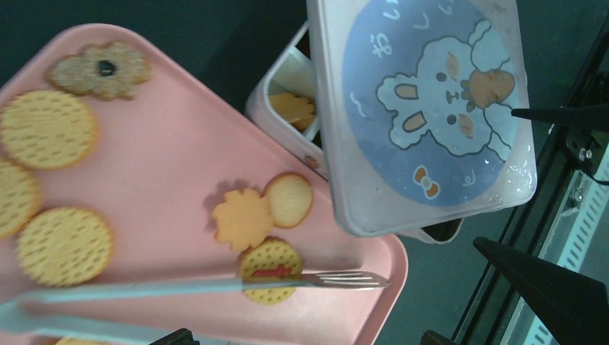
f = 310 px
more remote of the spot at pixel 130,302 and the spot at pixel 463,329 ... spot at pixel 463,329
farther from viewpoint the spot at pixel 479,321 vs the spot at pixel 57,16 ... spot at pixel 479,321
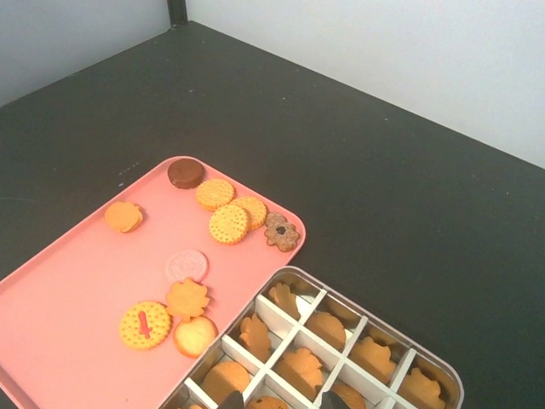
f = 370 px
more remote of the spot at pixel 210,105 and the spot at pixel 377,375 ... spot at pixel 210,105
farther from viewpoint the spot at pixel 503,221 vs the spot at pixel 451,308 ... spot at pixel 503,221
